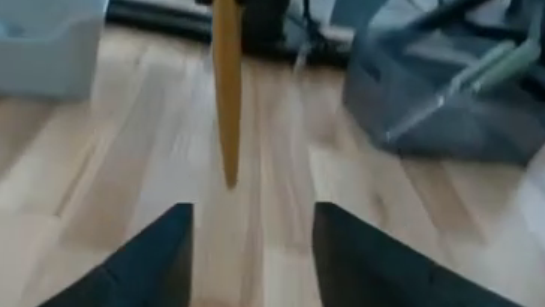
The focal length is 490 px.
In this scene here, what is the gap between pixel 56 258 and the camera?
0.887 feet

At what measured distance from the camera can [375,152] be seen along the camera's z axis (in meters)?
0.472

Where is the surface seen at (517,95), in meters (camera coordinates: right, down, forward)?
(0.246, -0.060, 0.521)

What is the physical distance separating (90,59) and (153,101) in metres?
0.072

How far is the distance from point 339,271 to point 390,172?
366 mm

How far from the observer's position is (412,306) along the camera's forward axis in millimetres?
67

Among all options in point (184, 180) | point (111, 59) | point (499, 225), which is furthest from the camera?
point (111, 59)

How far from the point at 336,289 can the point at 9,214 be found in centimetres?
26.5

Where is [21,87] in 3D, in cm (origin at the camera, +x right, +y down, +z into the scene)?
(-21.7, -5.7, 39.5)

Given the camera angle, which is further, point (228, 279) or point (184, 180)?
point (184, 180)

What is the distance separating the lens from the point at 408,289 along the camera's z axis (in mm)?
70

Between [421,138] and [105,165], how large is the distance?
0.284 m

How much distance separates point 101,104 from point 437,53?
0.374 m

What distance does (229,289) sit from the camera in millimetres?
286

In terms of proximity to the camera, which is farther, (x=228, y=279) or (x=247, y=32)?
(x=247, y=32)

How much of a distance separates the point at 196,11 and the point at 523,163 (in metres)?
0.433

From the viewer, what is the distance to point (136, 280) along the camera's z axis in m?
0.067

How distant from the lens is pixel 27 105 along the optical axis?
393 millimetres

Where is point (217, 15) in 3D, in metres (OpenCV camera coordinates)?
(-0.016, -0.041, 0.141)

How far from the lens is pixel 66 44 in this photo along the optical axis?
1.252 feet

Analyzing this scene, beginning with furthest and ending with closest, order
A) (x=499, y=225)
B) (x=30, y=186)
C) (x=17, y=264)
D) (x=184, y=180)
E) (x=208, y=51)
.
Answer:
(x=208, y=51) > (x=499, y=225) > (x=184, y=180) > (x=30, y=186) > (x=17, y=264)

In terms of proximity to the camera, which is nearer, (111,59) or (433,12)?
(111,59)

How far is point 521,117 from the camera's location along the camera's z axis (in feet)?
1.554
